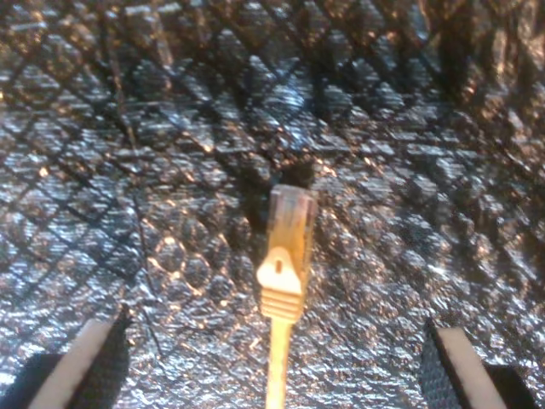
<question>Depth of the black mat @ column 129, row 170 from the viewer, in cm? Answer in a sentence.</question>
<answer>The black mat @ column 129, row 170 sits 13.1 cm from the camera.</answer>
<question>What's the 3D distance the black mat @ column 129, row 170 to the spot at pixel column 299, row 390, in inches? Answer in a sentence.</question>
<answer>The Euclidean distance from the black mat @ column 129, row 170 to the spot at pixel column 299, row 390 measures 3.7 in.</answer>
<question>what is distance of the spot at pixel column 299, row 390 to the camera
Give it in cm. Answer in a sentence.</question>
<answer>The spot at pixel column 299, row 390 lies at roughly 17.5 cm from the camera.</answer>
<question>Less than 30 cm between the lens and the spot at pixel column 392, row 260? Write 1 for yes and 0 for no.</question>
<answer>1</answer>
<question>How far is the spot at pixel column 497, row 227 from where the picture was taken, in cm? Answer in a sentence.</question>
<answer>The distance between the lens and the spot at pixel column 497, row 227 is 14.9 cm.</answer>
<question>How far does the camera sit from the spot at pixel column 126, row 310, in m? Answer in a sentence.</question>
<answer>The z-distance from the camera to the spot at pixel column 126, row 310 is 0.152 m.</answer>
